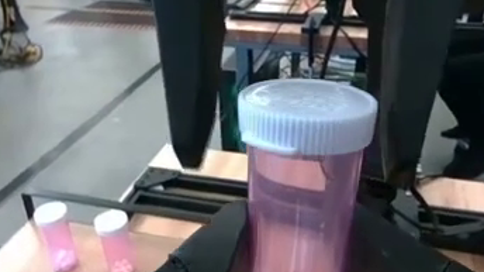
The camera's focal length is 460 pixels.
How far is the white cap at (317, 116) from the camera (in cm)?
8.8
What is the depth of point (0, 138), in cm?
272.4
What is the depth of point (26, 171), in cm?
241.7
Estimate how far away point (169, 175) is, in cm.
77.4
